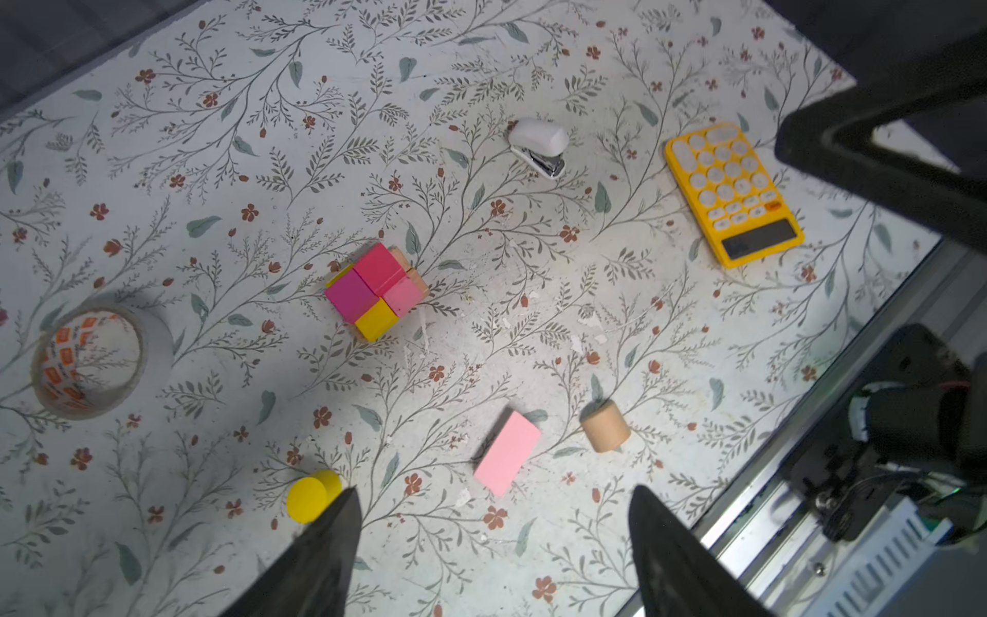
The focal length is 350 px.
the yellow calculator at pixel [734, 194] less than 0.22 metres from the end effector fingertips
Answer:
No
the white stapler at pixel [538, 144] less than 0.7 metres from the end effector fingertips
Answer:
Yes
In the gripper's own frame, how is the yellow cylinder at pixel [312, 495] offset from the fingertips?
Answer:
Left 0.135 metres, then down 0.148 metres, then forward 0.116 metres
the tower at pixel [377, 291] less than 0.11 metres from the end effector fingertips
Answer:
No
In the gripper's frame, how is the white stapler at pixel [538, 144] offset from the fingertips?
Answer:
Right 0.046 metres, then up 0.071 metres, then forward 0.292 metres
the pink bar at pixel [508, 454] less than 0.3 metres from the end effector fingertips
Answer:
Yes
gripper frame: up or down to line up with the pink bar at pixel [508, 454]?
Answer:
Down
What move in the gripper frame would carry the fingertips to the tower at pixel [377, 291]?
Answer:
Left 0.092 metres, then down 0.027 metres, then forward 0.199 metres
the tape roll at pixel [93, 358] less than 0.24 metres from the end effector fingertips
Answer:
No
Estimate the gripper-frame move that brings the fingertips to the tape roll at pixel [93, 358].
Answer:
Left 0.352 metres, then down 0.086 metres, then forward 0.199 metres
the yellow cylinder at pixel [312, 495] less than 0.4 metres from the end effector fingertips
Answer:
Yes
